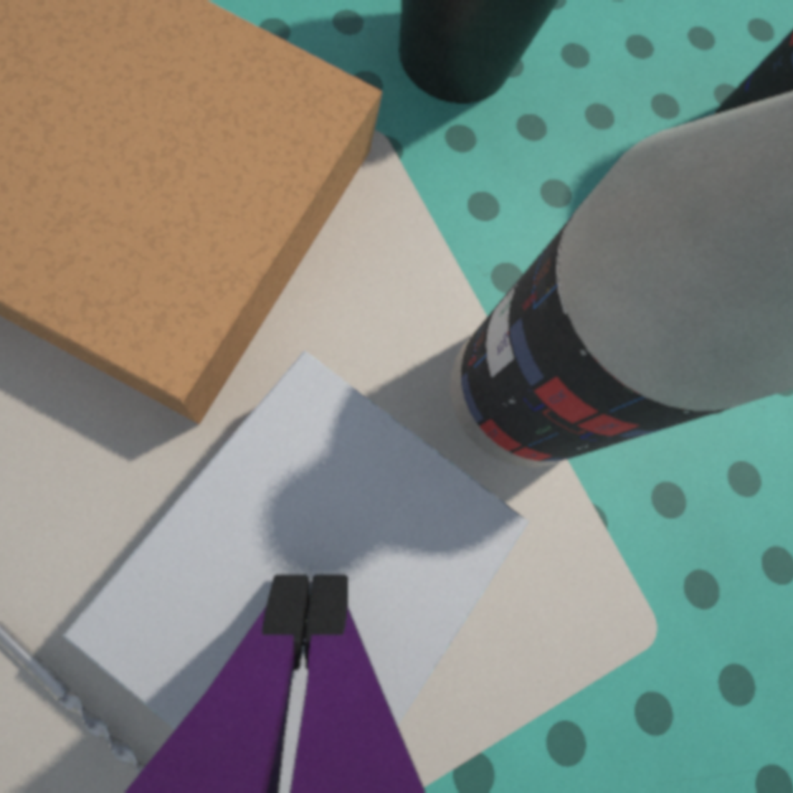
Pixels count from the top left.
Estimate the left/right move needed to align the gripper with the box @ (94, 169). 0.073 m left
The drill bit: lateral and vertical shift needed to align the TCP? 0.078 m left, 0.043 m down
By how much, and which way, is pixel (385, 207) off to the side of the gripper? 0.025 m right
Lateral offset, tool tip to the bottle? 0.070 m right
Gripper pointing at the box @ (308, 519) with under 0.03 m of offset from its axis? Yes
